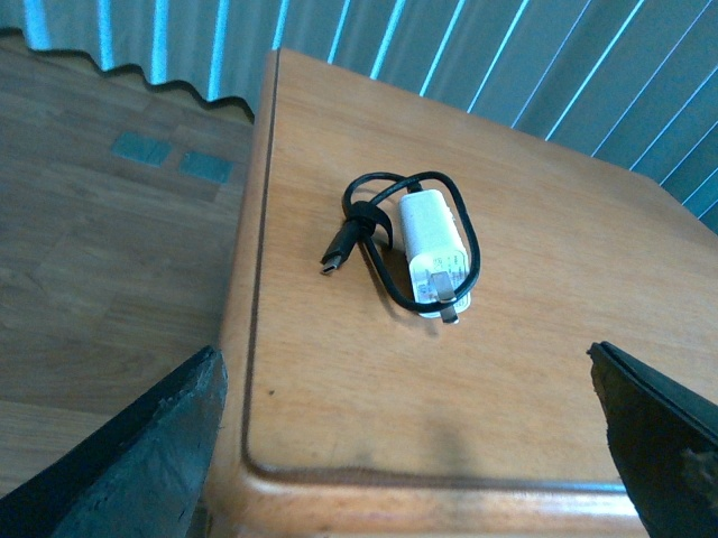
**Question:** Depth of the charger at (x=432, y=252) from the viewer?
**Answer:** 18.5 cm

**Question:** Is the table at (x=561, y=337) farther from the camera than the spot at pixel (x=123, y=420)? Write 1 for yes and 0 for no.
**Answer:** 1

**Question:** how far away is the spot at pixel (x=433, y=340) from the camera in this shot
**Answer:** 19.1 cm

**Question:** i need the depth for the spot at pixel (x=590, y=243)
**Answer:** 34.3 cm

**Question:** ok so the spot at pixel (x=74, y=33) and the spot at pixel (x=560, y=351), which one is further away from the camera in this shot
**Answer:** the spot at pixel (x=74, y=33)

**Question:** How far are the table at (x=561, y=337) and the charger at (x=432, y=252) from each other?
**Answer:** 9.6 cm

